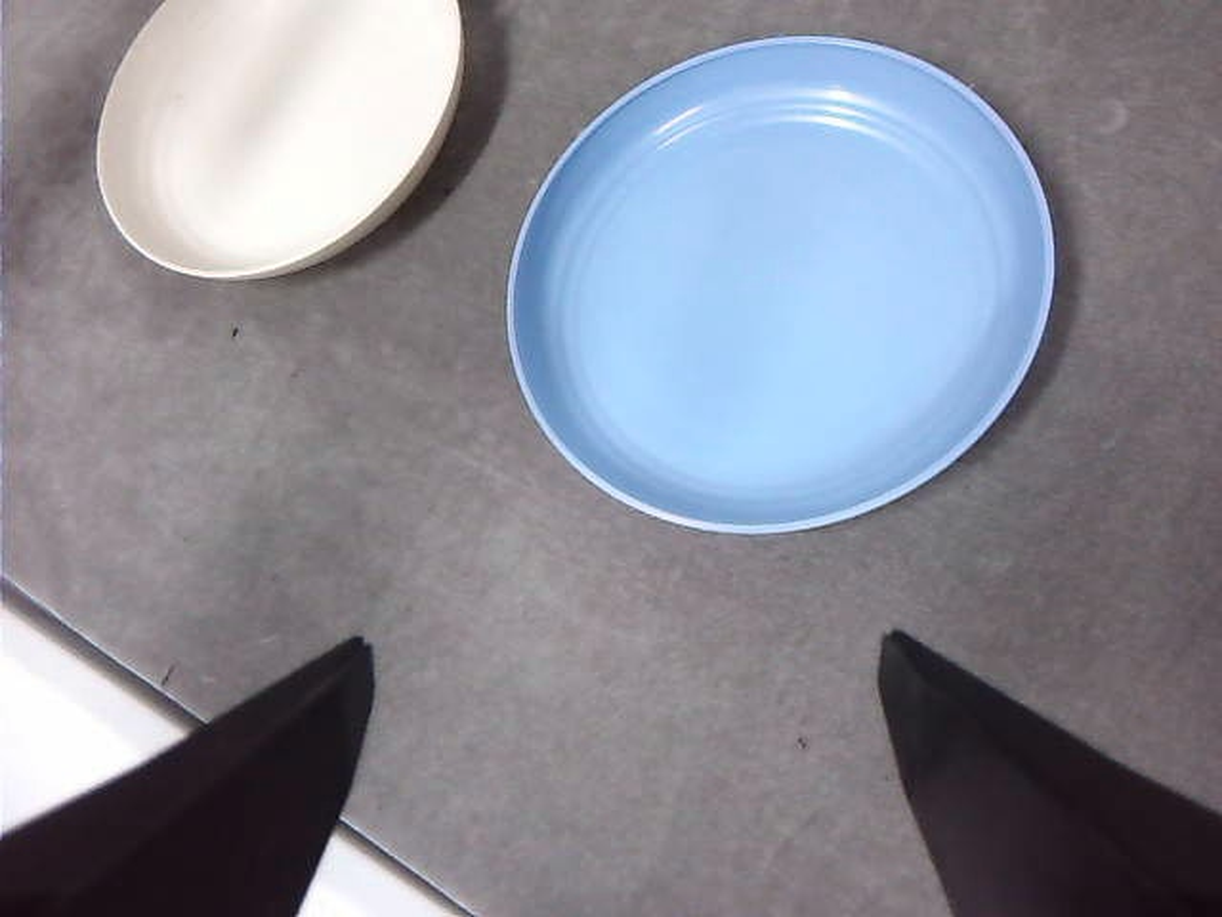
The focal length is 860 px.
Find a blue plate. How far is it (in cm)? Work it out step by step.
Pixel: (785, 277)
Opposite edges: (508, 339), (1051, 231)
Span in pixels = √((1051 − 508)² + (339 − 231)²) = 554 px
True span ≈ 20.0 cm
Depth = focal length × true span / span in pixels = 860 × 20.0 / 554 = 31.0 cm
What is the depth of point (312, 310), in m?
0.403
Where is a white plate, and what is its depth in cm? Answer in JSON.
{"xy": [283, 132], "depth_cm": 41.7}
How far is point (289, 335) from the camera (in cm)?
40.3
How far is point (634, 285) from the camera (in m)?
0.354
